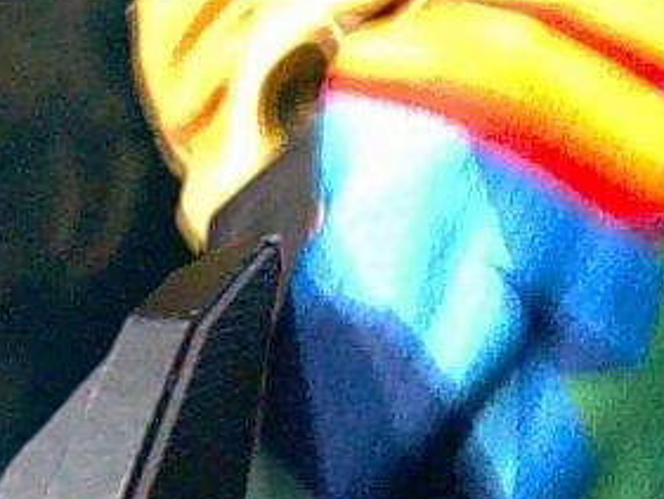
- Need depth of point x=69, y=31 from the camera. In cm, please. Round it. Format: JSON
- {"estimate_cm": 22}
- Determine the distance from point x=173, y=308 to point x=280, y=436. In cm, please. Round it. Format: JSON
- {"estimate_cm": 2}
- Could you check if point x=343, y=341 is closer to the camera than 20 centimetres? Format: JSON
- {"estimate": true}
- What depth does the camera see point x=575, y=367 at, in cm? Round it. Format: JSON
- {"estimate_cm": 10}
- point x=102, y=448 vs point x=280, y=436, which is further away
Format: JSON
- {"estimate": "point x=280, y=436"}
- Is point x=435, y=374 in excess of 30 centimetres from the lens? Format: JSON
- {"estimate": false}
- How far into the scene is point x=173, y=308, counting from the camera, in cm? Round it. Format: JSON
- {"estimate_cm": 9}
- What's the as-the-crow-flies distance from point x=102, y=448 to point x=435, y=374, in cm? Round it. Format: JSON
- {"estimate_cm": 4}
